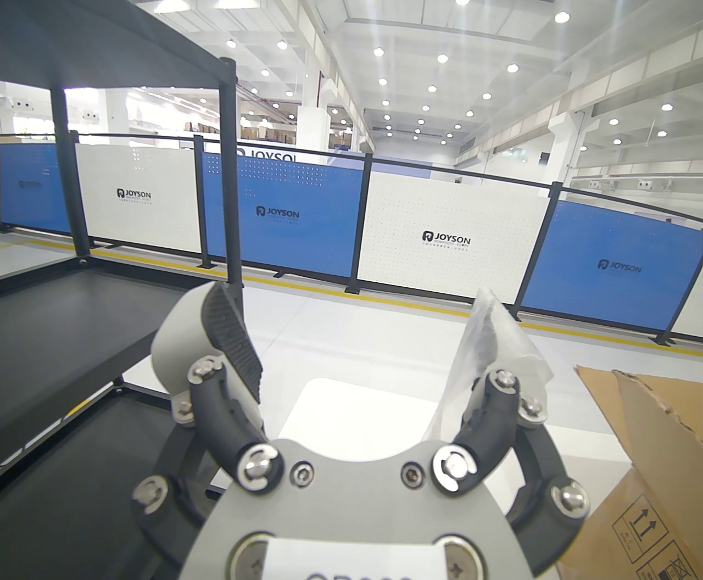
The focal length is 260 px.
sensor-to-point (174, 173) distance	2.26 m
point (602, 73)–point (114, 377) distance	6.34 m
point (184, 226) camera distance	2.42 m
distance camera to point (447, 116)	6.06 m
sensor-to-point (114, 377) distance	0.26 m
farther object (point (420, 432) | point (490, 284))	point (490, 284)
point (602, 73) z distance from camera	3.61 m
